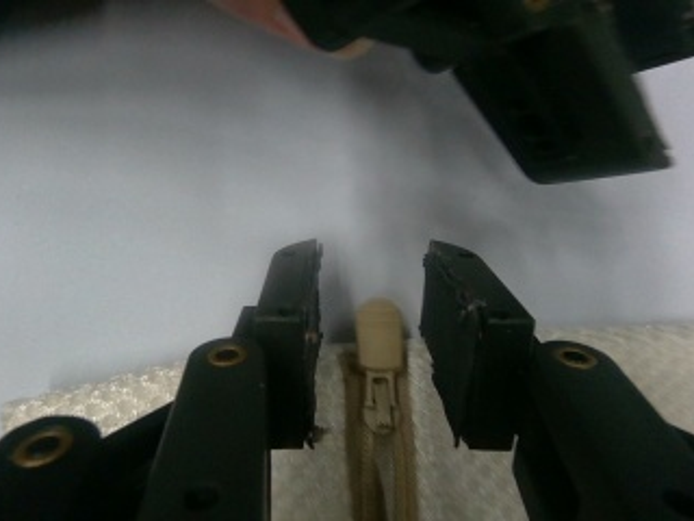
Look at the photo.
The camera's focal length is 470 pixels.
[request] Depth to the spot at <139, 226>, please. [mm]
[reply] 121
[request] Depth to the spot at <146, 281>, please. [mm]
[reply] 118
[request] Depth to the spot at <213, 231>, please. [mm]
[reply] 122
